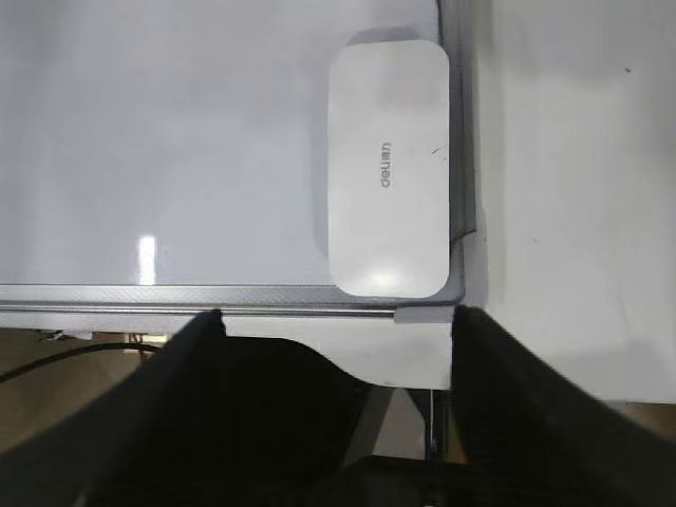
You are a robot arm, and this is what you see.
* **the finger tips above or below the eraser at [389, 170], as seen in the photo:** Below
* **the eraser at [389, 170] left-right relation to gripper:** Right
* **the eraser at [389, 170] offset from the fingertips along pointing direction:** 143 mm
